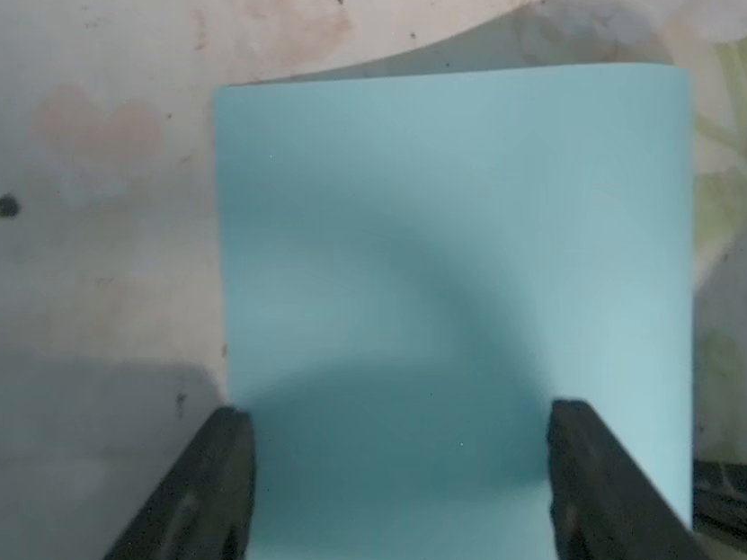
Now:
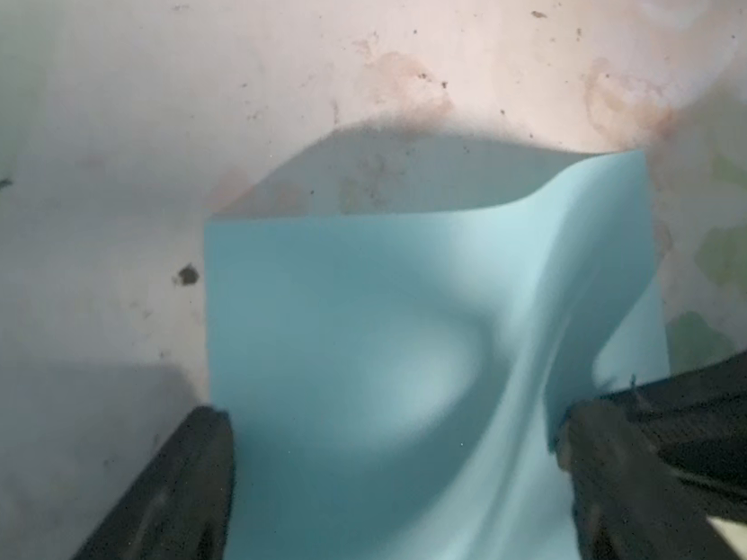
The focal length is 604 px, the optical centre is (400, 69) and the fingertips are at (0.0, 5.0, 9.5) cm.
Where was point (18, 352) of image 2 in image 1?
out of view
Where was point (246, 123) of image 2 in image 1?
[84, 32]
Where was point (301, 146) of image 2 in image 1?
[156, 62]
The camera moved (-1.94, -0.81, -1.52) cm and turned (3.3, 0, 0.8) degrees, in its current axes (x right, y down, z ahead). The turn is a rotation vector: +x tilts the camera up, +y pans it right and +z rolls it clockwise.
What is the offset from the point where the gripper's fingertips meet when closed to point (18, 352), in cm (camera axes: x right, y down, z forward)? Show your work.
Match in image 1: out of view, so can't triangulate
Depth by eye ≈ 8.5 cm
Right of the camera ≈ -5.4 cm
Down from the camera ≈ 3.7 cm
Offset = (right, down, depth) - fingertips = (-5.4, 3.7, 8.5) - (0.0, 5.0, 9.5) = (-5.4, -1.3, -1.0) cm
Between the fingers? no
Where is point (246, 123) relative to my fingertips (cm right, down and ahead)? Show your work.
Match in image 1: (84, 32)
Lens distortion: small
With the camera's turn undone = (84, 32) rotated by (-3.3, 0, -0.8) degrees = (84, 71)
Shift in x = 84 - 246 = -162 px
Pixels from centre = 84 - 400 = -316 px
Depth = (focal length * move right - pixels from centre * move ahead) / shift = (604 * (-1.94) - (-316) * (-1.52)) / (-162) = (-1171.76 - 480.32) / (-162) = -1652.08 / (-162) = 10.2 cm
Right of the camera = (x - centre x) * depth / focal length = (246 - 400) * 10.2 / 604 = -2.6 cm
Down from the camera = (y - centre y) * depth / focal length = (123 - 69) * 10.2 / 604 = 0.9 cm
Offset = (right, down, depth) - fingertips = (-2.6, 0.9, 10.2) - (0.0, 5.0, 9.5) = (-2.6, -4.1, 0.7) cm
Between the fingers? no
